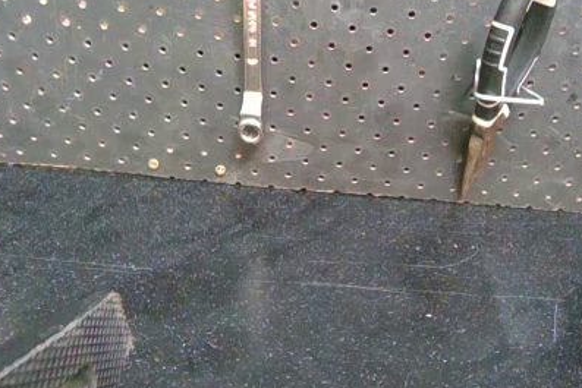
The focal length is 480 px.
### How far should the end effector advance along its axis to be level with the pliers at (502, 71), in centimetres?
22.7 cm from the fingertips.

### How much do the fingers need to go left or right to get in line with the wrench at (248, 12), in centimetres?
About 7.2 cm left.

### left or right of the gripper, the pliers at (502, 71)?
Right for the pliers at (502, 71).

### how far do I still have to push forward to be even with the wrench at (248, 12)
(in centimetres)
24.8 cm or so.

